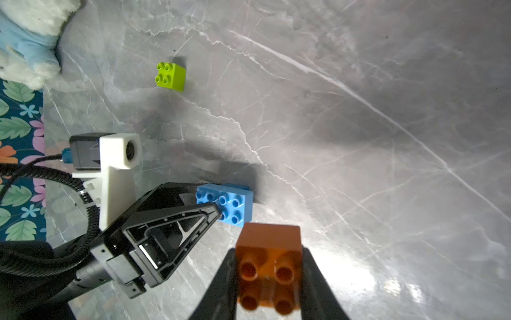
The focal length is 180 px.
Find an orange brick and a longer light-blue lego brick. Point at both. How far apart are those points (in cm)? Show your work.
Orange brick: pixel (269, 263), depth ≈ 8.2 cm
Longer light-blue lego brick: pixel (235, 202), depth ≈ 19.2 cm
Difference across the image ≈ 3.3 cm
Depth difference = 19.2 - 8.2 = 11.0 cm
Total distance = sqrt(difference across the image^2 + depth difference^2) = sqrt(3.3^2 + 11.0^2) = 11.5 cm
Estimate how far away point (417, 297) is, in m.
0.16
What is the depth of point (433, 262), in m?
0.15
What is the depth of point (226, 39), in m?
0.23
